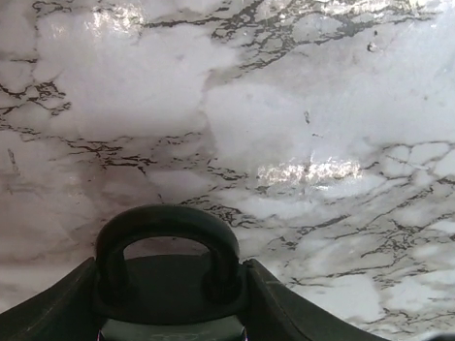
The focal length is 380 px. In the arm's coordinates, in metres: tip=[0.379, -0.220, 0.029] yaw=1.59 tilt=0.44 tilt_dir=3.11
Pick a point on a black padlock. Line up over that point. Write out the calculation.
Black padlock: pixel (170, 310)
Going straight down, the gripper lands at: (174, 266)
Offset right in the picture ≈ -0.001 m
Offset up in the picture ≈ -0.004 m
Picture right, in the arm's axes = (cos(yaw), sin(yaw)) = (cos(1.59), sin(1.59)) = (-0.019, 1.000)
Picture up, in the arm's axes = (-sin(yaw), cos(yaw)) = (-1.000, -0.019)
Move = offset right × picture right + offset up × picture up = -0.001 × (-0.019, 1.000) + (-0.004) × (-1.000, -0.019) = (0.004, -0.001) m
New position = tip + move = (0.379, -0.220) + (0.004, -0.001) = (0.383, -0.221) m
Length of the move = √(0.004² + (-0.001)²) = 0.004 m
Lined up before moving (within 0.02 m)? 0.004 < 0.02, so yes
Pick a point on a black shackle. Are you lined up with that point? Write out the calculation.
Black shackle: pixel (152, 221)
Going straight down, the gripper lands at: (174, 266)
Offset right in the picture ≈ -0.005 m
Offset up in the picture ≈ 0.031 m
Picture right, in the arm's axes = (cos(yaw), sin(yaw)) = (cos(1.59), sin(1.59)) = (-0.019, 1.000)
Picture up, in the arm's axes = (-sin(yaw), cos(yaw)) = (-1.000, -0.019)
Move = offset right × picture right + offset up × picture up = -0.005 × (-0.019, 1.000) + 0.031 × (-1.000, -0.019) = (-0.031, -0.006) m
New position = tip + move = (0.379, -0.220) + (-0.031, -0.006) = (0.348, -0.226) m
Length of the move = √((-0.031)² + (-0.006)²) = 0.032 m
Lined up (within 0.02 m)? 0.032 ≥ 0.02, so no
